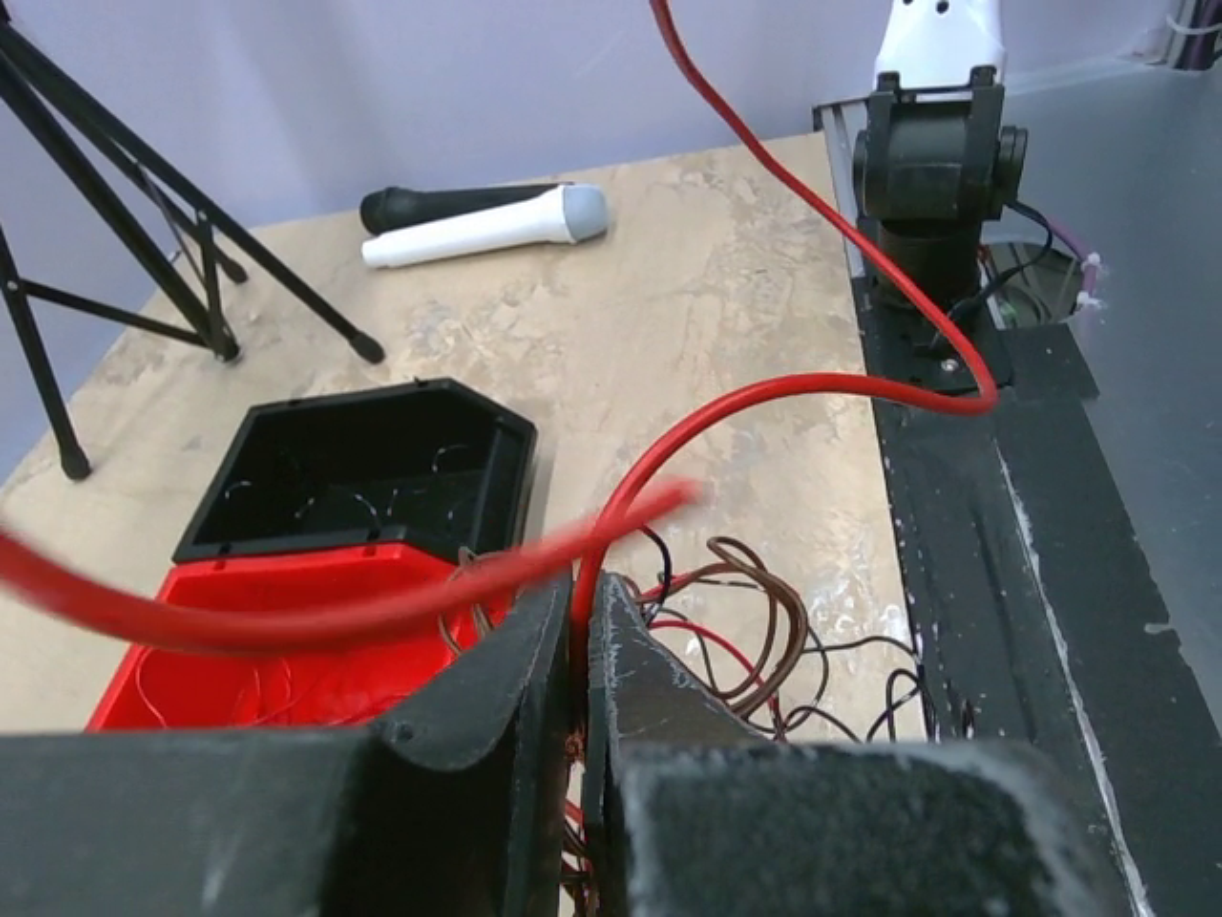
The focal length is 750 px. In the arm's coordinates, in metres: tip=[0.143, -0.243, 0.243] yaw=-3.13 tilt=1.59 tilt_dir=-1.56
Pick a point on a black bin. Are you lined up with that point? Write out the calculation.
Black bin: at (417, 463)
Spot straight below the gripper: (736, 878)
Offset right in the picture ≈ -0.181 m
Offset up in the picture ≈ 0.254 m
Picture right, in the arm's axes = (cos(yaw), sin(yaw)) = (cos(-3.13), sin(-3.13)) = (-1.000, -0.012)
Picture up, in the arm's axes = (-sin(yaw), cos(yaw)) = (0.012, -1.000)
Move = offset right * picture right + offset up * picture up = -0.181 * (-1.000, -0.012) + 0.254 * (0.012, -1.000) = (0.184, -0.252) m
Goal = tip + move = (0.143, -0.243) + (0.184, -0.252) = (0.327, -0.495) m
Distance to move = sqrt(0.184^2 + (-0.252)^2) = 0.312 m
Lined up (within 0.02 m)? 0.312 >= 0.02, so no
